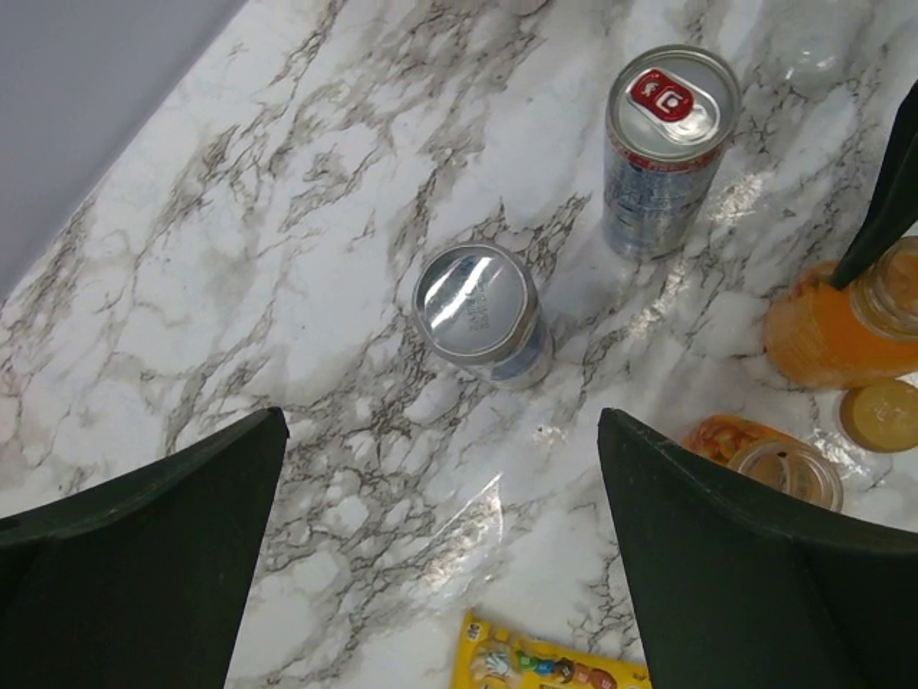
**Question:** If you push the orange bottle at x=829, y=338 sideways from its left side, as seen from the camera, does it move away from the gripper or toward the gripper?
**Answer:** Away from the gripper.

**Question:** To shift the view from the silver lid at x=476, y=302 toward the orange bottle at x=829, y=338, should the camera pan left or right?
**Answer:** Right.

